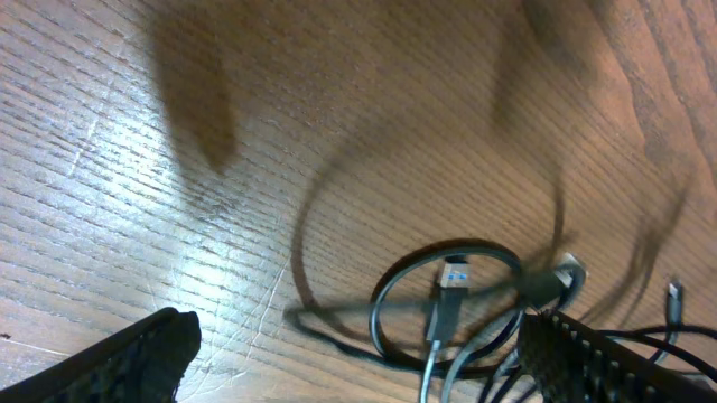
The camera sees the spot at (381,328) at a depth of 18 cm.
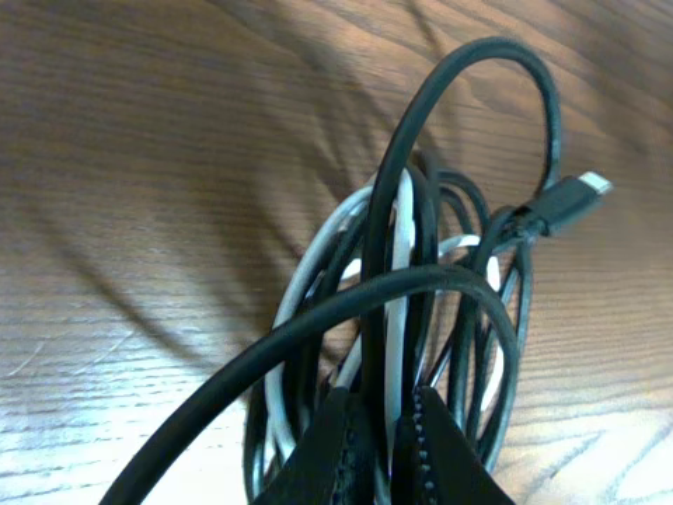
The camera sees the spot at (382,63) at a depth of 19 cm.
